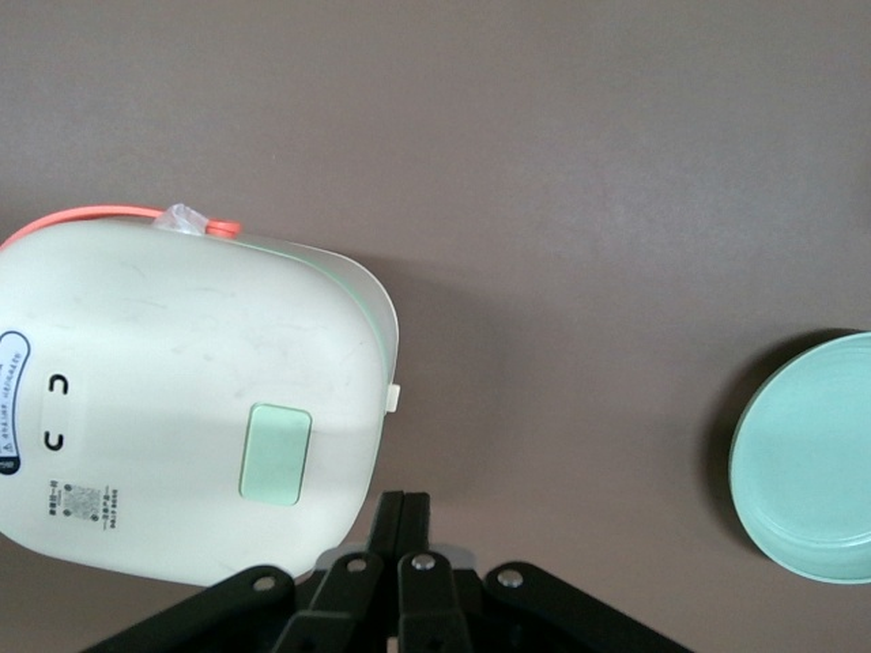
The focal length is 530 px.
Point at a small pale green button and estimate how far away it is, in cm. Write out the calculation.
Pixel: (276, 442)
Endpoints: (245, 450), (304, 459)
Apparent size = √((304 - 245)² + (459 - 450)²) = 60 px
Actual size ≈ 2.5 cm
Distance from the camera = focal length × actual size / apparent size = 530 × 2.5 / 60 = 22.1 cm
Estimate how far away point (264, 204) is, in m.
0.382
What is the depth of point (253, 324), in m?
0.210
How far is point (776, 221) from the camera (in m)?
0.382
